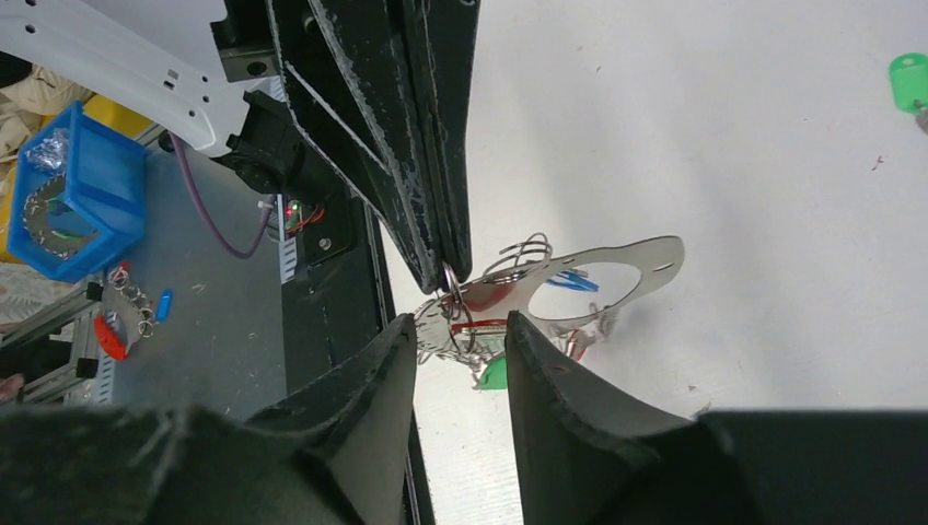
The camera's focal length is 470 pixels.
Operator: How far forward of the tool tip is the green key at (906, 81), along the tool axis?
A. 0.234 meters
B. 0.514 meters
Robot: A
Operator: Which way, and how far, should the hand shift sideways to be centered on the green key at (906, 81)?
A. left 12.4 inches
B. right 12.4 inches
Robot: B
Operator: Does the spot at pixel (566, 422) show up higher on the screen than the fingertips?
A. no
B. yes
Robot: A
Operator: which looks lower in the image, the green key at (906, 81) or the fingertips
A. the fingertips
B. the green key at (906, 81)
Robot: A
